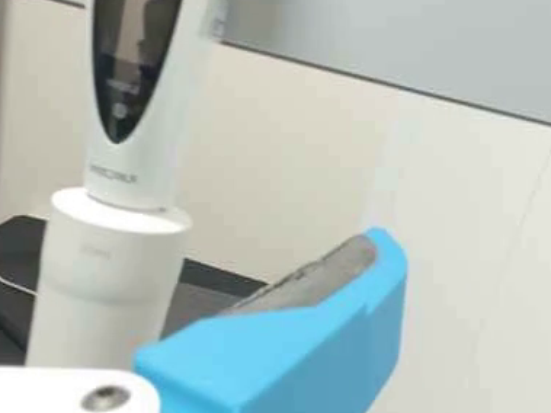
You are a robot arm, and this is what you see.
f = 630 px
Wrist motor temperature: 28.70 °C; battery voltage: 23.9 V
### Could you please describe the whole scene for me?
An upright white device with a dark, glossy, pointed panel stands on a rounded white base. A blue gripper finger with a grey pad reaches in from the bottom, beside a white part with a metal screw. Behind them are some black items and a plain, pale background with a grey area above.

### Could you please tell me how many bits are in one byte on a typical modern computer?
Eight bits

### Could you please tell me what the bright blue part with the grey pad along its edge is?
A gripper finger

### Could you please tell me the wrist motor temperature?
28.70 °C

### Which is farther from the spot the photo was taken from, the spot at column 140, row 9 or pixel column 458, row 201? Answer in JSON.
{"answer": "pixel column 458, row 201"}

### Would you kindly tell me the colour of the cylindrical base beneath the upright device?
The cylindrical base is white.

